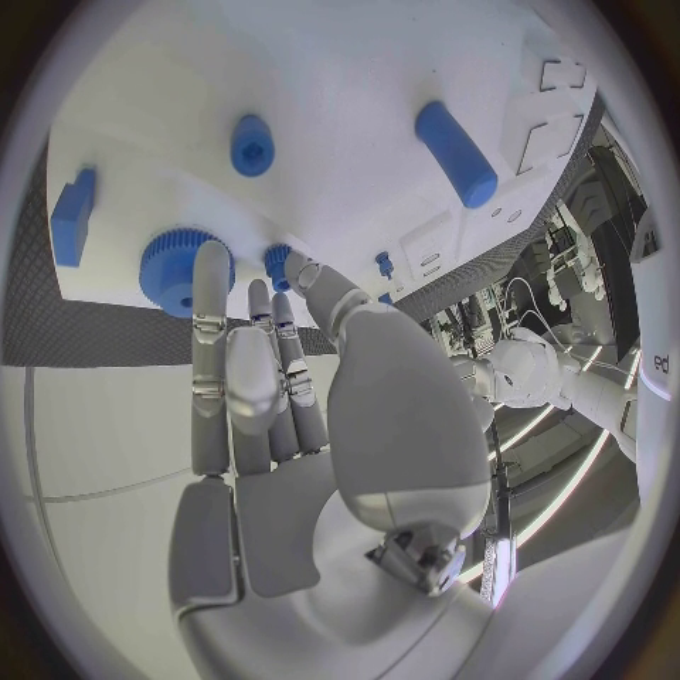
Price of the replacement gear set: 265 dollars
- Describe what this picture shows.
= A grey robotic hand reaches toward a white board fitted with blue gears, pegs and other parts, with robotic equipment in the background on the right.
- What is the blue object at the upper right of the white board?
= It is a blue cylindrical peg sticking out from the board.
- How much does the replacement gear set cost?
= The replacement gear set costs 265 dollars.
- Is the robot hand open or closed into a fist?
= Open, not in a fist
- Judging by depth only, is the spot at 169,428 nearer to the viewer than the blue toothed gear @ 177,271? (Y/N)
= N
